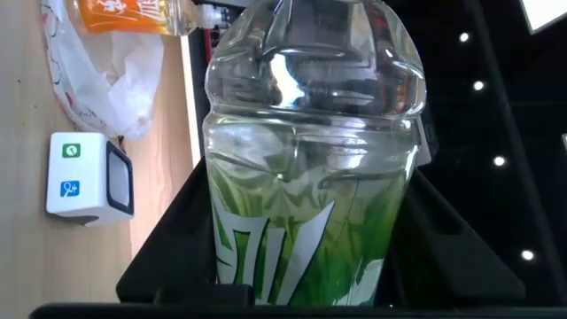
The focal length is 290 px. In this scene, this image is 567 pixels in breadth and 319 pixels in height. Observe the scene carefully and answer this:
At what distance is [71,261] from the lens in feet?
1.071

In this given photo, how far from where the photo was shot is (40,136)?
291mm

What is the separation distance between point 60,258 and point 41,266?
3.8 centimetres

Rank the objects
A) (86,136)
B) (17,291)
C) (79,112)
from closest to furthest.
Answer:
(17,291) → (86,136) → (79,112)

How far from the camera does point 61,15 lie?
0.985 ft

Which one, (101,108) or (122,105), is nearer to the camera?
(101,108)

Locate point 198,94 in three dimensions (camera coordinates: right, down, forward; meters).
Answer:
(-0.212, -0.162, 0.729)

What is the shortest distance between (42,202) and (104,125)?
189 mm

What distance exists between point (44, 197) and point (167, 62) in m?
0.625

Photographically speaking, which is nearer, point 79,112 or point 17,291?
point 17,291

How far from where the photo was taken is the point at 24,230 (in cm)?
24.8

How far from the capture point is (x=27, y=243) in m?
0.252

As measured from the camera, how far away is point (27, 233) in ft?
0.827

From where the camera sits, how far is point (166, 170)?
28.73 inches

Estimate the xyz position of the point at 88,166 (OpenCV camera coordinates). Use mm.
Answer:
(-192, 7, 284)

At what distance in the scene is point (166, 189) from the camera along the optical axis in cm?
71.9

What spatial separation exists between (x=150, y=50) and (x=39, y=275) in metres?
0.498
